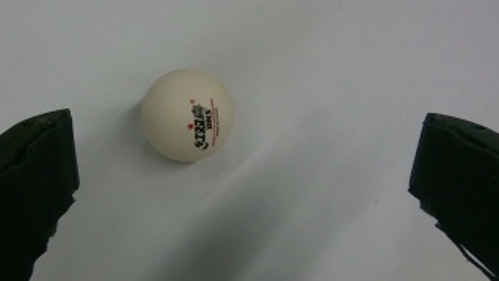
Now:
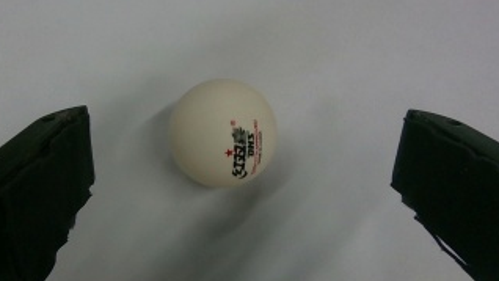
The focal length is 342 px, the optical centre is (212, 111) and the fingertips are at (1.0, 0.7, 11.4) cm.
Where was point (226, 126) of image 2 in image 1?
[187, 105]
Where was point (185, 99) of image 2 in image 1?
[153, 88]
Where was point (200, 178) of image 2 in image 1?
[170, 153]
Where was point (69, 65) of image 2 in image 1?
[57, 73]
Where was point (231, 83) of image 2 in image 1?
[191, 72]
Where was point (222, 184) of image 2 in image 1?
[189, 156]
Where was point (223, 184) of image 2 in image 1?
[190, 156]
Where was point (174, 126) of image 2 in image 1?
[145, 111]
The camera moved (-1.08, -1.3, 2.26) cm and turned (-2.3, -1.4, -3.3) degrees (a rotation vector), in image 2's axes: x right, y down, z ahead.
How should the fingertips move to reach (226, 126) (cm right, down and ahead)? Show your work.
In image 1: (187, 105)
Lens distortion: small
With the camera's turn undone = (187, 105) rotated by (2.3, 1.4, 3.3) degrees = (196, 90)
Parallax in y = 90 − 126 = -36 px
Pixels from centre = 90 − 111 = -21 px
Depth = (focal length × move down − pixels from centre × move ahead) ÷ parallax = (342 × (-1.3) − (-21) × 2.26) ÷ (-36) = (-444.6 − (-47.46)) ÷ (-36) = -397.14 ÷ (-36) = 11.0 cm
Right of the camera = (x − centre x) × depth ÷ focal length = (226 − 212) × 11.0 ÷ 342 = 0.5 cm
Down from the camera = (y − centre y) × depth ÷ focal length = (126 − 111) × 11.0 ÷ 342 = 0.5 cm
Offset = (right, down, depth) − fingertips = (0.5, 0.5, 11.0) − (1.0, 0.7, 11.4) = (-0.5, -0.2, -0.4) cm
Would the fingertips close on that exact spot? yes
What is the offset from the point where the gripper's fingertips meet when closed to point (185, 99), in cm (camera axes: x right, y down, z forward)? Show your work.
In image 1: (153, 88)
Lens distortion: small
With the camera's turn undone = (153, 88) rotated by (2.3, 1.4, 3.3) degrees = (163, 71)
Parallax in y = 71 − 99 = -28 px
Pixels from centre = 71 − 111 = -40 px
Depth = (focal length × move down − pixels from centre × move ahead) ÷ parallax = (342 × (-1.3) − (-40) × 2.26) ÷ (-28) = (-444.6 − (-90.4)) ÷ (-28) = -354.2 ÷ (-28) = 12.7 cm
Right of the camera = (x − centre x) × depth ÷ focal length = (185 − 212) × 12.7 ÷ 342 = -1.0 cm
Down from the camera = (y − centre y) × depth ÷ focal length = (99 − 111) × 12.7 ÷ 342 = -0.4 cm
Offset = (right, down, depth) − fingertips = (-1.0, -0.4, 12.7) − (1.0, 0.7, 11.4) = (-2.0, -1.1, 1.3) cm
Would the fingertips close on that exact spot? no
